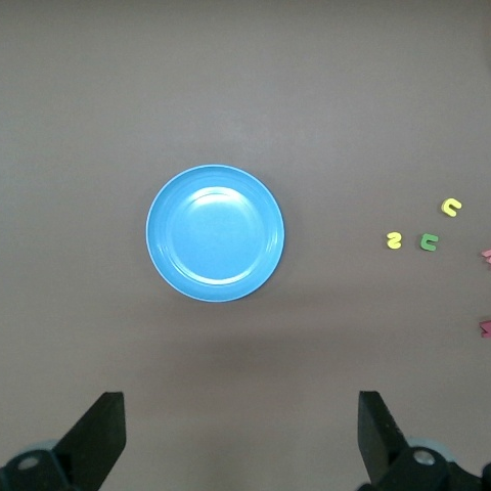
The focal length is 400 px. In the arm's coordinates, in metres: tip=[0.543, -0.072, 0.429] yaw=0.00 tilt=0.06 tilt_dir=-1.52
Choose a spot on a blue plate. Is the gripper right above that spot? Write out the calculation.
Blue plate: pixel (216, 234)
Going straight down, the gripper lands at: (260, 250)
Offset right in the picture ≈ -0.065 m
Offset up in the picture ≈ 0.024 m
Picture right, in the arm's axes = (cos(yaw), sin(yaw)) = (cos(0.00), sin(0.00)) = (1.000, 0.000)
Picture up, in the arm's axes = (-sin(yaw), cos(yaw)) = (0.000, 1.000)
Move = offset right * picture right + offset up * picture up = -0.065 * (1.000, 0.000) + 0.024 * (0.000, 1.000) = (-0.065, 0.024) m
Goal = tip + move = (0.543, -0.072) + (-0.065, 0.024) = (0.478, -0.048) m
Length of the move = sqrt((-0.065)^2 + 0.024^2) = 0.069 m
Lined up (within 0.02 m)? 0.069 >= 0.02, so no
